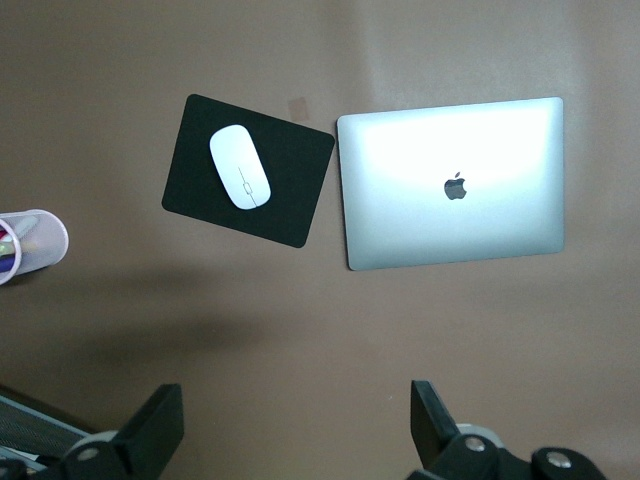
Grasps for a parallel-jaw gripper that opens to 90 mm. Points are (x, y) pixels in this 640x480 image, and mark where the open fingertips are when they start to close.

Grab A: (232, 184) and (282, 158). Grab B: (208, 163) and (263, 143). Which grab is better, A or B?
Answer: B

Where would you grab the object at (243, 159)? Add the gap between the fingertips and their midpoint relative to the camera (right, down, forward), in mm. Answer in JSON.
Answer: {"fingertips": [[215, 178], [268, 157]], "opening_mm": 77, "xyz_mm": [-110, -103, 525]}

